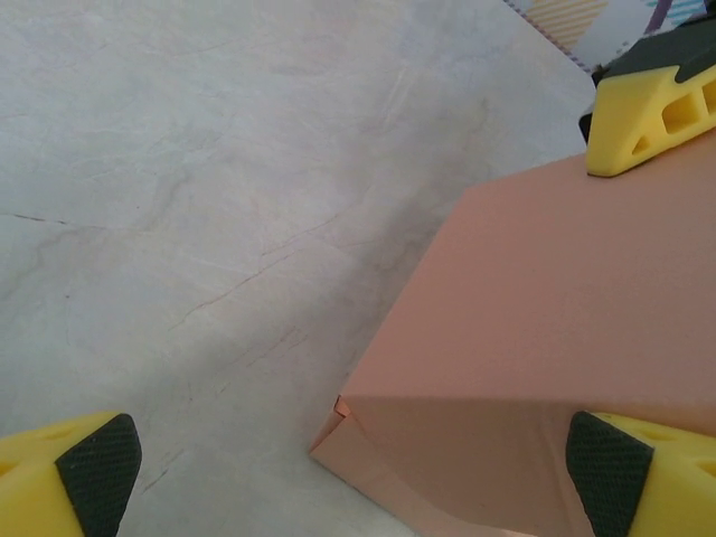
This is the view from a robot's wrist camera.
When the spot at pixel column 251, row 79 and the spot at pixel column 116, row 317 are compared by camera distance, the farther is the spot at pixel column 251, row 79.
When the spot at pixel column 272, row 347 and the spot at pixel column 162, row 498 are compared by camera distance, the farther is the spot at pixel column 272, row 347.
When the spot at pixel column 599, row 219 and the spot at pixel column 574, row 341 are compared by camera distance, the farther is the spot at pixel column 599, row 219.
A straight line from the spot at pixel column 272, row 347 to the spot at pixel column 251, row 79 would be 0.184 m long.
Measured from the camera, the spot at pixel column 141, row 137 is 0.219 m away.
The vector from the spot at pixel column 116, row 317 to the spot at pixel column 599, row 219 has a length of 0.175 m.
